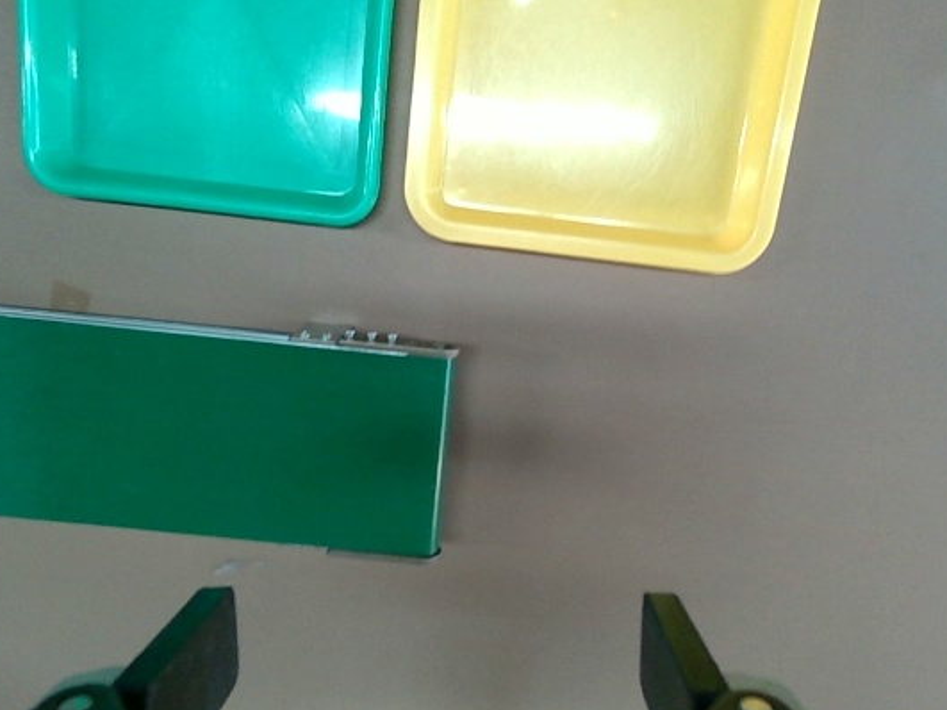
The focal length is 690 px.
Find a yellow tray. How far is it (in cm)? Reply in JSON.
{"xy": [612, 70], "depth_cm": 49.3}
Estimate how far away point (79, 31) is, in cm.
48.9
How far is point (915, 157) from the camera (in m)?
0.506
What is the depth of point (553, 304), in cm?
53.2
